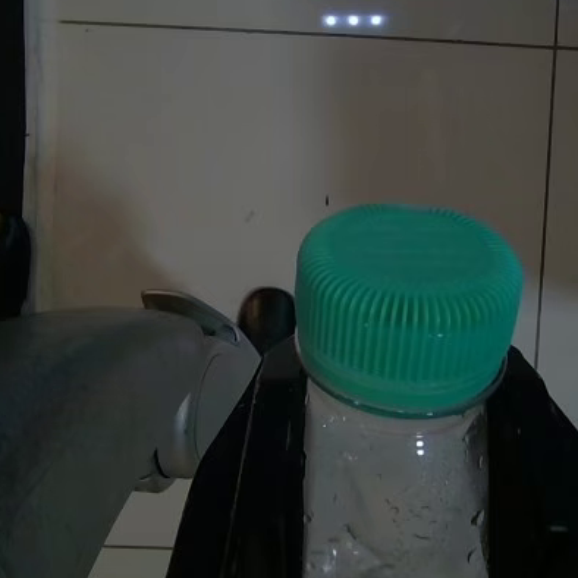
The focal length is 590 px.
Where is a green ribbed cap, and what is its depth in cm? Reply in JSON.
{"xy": [408, 291], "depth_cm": 6.7}
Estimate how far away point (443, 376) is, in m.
0.068
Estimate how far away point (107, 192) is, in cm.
66.7
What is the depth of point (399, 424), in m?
0.074
